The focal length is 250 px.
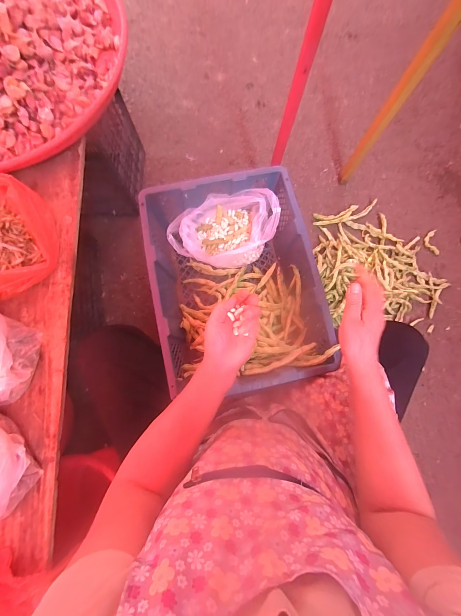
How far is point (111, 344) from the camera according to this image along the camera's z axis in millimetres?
483

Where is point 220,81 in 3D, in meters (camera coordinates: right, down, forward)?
(-0.045, -1.053, 1.177)

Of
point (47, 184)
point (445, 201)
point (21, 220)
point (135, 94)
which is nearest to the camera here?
point (21, 220)

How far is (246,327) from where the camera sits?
1.235 ft

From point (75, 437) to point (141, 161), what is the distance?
1.076 metres

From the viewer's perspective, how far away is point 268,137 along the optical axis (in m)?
1.071

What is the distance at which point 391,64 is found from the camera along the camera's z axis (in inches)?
45.68

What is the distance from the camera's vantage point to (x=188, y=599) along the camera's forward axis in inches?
7.34

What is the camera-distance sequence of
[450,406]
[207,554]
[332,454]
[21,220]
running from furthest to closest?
[450,406] > [21,220] > [332,454] > [207,554]

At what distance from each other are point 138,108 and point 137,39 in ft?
1.386

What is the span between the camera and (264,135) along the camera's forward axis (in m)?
1.077

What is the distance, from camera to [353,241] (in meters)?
0.980

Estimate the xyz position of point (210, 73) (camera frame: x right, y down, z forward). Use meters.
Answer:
(-0.095, -1.096, 1.183)

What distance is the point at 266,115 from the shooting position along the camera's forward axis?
1.114m

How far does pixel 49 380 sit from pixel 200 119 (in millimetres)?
1197

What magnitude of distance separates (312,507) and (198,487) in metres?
0.125

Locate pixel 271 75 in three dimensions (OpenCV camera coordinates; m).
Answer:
(0.188, -1.073, 1.165)

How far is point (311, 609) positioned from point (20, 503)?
1.689ft

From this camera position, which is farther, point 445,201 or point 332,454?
point 445,201

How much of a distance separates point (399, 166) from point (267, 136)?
1.894 feet

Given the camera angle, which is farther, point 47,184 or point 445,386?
point 445,386

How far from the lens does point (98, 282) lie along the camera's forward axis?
3.201 feet

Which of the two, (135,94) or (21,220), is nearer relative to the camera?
(21,220)
